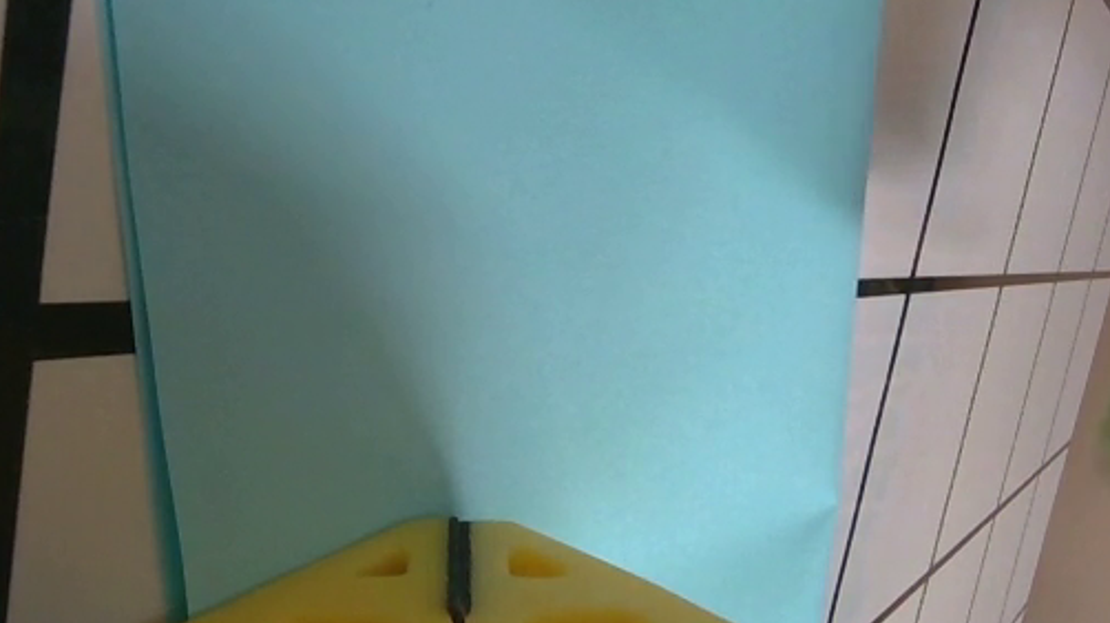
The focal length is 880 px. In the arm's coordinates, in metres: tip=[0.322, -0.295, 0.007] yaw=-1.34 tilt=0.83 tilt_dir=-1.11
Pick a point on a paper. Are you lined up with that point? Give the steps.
Paper: at (496, 98)
Where the gripper would land, going straight down: (437, 552)
Gap right in the picture: about 0.007 m
Gap up in the picture: about 0.049 m
Picture right, in the arm's axes = (cos(yaw), sin(yaw)) = (cos(-1.34), sin(-1.34)) = (0.229, -0.973)
Picture up, in the arm's axes = (-sin(yaw), cos(yaw)) = (0.973, 0.229)
Move = gap right * picture right + gap up * picture up = 0.007 * (0.229, -0.973) + 0.049 * (0.973, 0.229) = (0.049, 0.004) m
Target = tip + move = (0.322, -0.295) + (0.049, 0.004) = (0.371, -0.291) m
Distance to move = sqrt(0.049^2 + 0.004^2) = 0.049 m
Lined up (within 0.02 m)? 0.049 >= 0.02, so no
